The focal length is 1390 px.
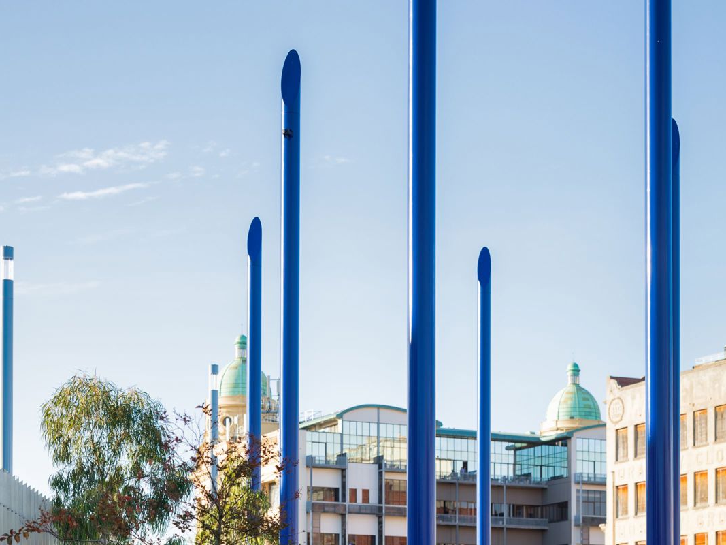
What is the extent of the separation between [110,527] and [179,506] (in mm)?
5328

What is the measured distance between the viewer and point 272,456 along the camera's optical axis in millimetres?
23951

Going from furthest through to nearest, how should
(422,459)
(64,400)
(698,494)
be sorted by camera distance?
(698,494) → (64,400) → (422,459)

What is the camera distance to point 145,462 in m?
31.0

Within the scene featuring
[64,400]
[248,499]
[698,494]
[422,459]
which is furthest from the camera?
[698,494]

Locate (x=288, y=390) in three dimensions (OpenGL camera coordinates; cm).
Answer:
(-146, -232, -2736)

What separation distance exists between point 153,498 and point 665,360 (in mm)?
11749

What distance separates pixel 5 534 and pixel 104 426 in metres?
6.92

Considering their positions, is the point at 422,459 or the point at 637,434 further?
the point at 637,434

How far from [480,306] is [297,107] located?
12.4m

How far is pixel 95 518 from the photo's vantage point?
2409 cm

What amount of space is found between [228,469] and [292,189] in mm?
5895

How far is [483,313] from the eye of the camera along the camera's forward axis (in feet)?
125

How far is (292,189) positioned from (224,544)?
783 cm

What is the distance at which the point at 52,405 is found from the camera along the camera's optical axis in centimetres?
3143

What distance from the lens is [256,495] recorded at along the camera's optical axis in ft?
91.1

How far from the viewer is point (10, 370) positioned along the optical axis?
34.8 metres

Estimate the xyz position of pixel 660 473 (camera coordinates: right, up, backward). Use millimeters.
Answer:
(4615, -3120, -21526)

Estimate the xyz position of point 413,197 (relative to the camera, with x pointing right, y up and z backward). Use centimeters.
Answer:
(77, 114, -2114)

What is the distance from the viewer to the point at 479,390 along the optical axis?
38444mm

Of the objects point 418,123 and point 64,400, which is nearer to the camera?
point 418,123

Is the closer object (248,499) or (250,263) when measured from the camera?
(248,499)

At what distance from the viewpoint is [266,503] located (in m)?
31.6
